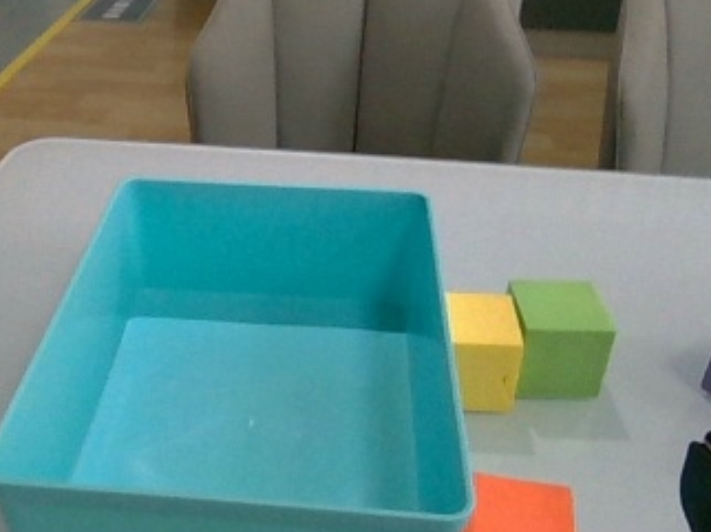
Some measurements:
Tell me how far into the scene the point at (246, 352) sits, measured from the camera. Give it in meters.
The point at (246, 352) lies at roughly 0.650m from the camera.
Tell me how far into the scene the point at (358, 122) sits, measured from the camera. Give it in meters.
The point at (358, 122) lies at roughly 1.078m from the camera.
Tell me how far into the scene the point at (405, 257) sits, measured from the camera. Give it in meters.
The point at (405, 257) lies at roughly 0.672m from the camera.
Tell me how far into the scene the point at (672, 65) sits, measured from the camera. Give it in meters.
The point at (672, 65) lies at roughly 1.066m from the camera.
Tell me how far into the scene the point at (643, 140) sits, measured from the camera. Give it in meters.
The point at (643, 140) lies at roughly 1.065m from the camera.
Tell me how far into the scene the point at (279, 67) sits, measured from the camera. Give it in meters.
The point at (279, 67) lies at roughly 1.047m from the camera.
